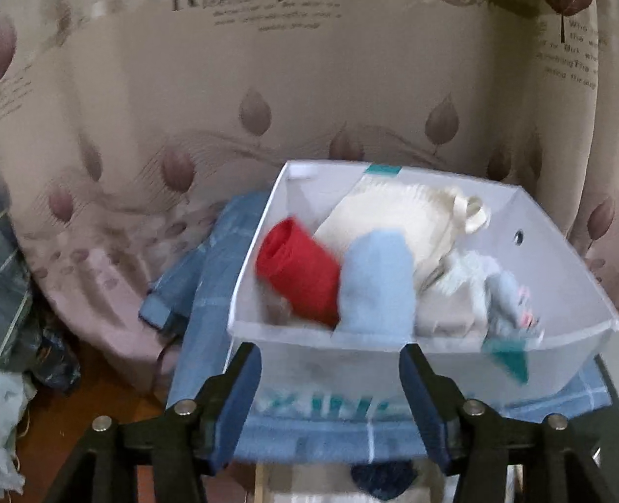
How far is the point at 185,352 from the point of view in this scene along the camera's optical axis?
0.263 m

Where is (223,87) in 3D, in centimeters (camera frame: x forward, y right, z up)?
(39.9, -13.5, 25.0)

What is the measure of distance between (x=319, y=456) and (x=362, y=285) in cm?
13.2

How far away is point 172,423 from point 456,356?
0.495 feet

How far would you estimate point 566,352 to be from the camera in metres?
0.157

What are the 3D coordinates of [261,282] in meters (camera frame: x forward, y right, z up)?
(0.212, -0.034, -0.022)

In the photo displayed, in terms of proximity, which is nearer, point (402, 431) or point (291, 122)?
point (402, 431)

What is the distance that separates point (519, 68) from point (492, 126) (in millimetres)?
115

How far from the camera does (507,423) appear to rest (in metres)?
0.062

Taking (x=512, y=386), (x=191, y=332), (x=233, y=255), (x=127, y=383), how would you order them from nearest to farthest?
(x=512, y=386), (x=191, y=332), (x=233, y=255), (x=127, y=383)

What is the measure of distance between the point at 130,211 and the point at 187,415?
0.469 metres

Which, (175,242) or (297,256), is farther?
(175,242)

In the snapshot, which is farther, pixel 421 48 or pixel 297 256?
pixel 421 48

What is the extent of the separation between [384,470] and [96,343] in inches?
24.34

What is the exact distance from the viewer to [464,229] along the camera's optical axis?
0.250 metres

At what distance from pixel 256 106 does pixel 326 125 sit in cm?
11.4

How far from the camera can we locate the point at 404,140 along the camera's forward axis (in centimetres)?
44.4

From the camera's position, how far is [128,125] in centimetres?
37.8

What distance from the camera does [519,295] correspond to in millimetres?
195

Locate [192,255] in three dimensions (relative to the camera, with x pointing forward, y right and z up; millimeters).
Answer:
(506, -208, -5)

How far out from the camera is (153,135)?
40.9 centimetres

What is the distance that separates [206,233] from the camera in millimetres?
553

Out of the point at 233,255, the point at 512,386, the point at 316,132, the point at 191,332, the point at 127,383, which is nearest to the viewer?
the point at 512,386
